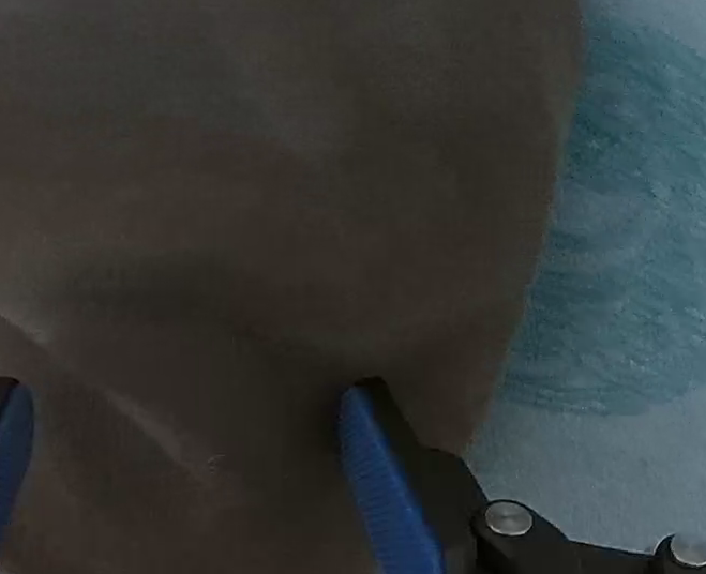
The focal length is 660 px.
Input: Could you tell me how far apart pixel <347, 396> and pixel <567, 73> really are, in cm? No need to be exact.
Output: 8cm
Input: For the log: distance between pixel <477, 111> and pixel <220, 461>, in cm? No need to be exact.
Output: 8cm
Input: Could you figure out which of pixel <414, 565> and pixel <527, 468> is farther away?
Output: Pixel <527, 468>
